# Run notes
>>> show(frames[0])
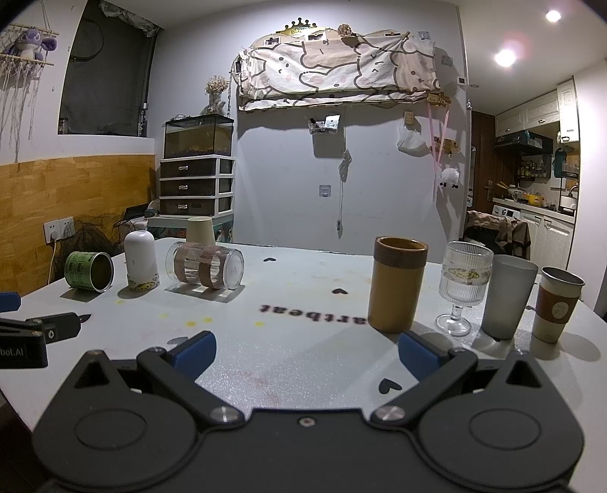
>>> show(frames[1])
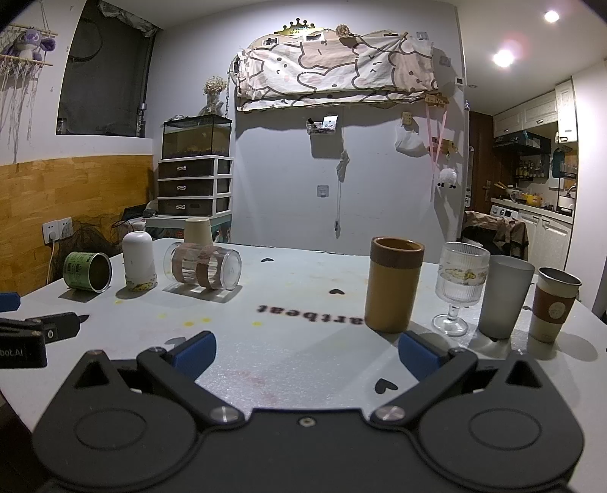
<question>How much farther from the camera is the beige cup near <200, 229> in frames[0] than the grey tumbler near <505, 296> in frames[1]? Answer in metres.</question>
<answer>0.238 m.</answer>
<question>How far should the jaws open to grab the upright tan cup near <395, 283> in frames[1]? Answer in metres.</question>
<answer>Approximately 0.067 m.</answer>
